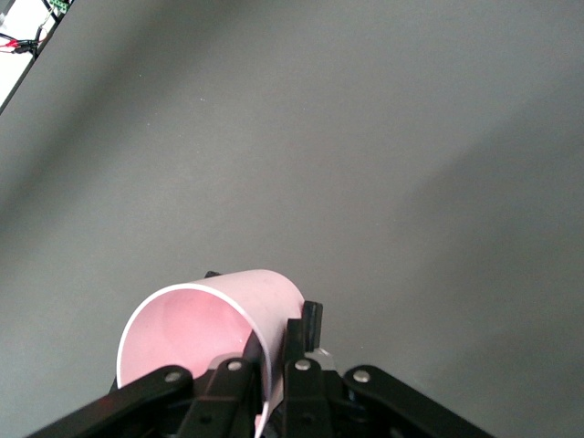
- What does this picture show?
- A black gripper is holding a pink cup in front of a plain grey surface.
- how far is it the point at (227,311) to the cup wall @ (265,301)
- About 7.1 centimetres
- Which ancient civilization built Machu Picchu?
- The Inca
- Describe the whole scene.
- A pink cup lies tilted on its side between the black fingers of a gripper, with its open end showing. Behind it is a mostly bare grey surface with soft shadows. In the top left corner, some wires and part of something green can be seen against a bright white area.
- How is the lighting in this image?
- The light is soft and somewhat dim, with blurry shadows on the grey surface.
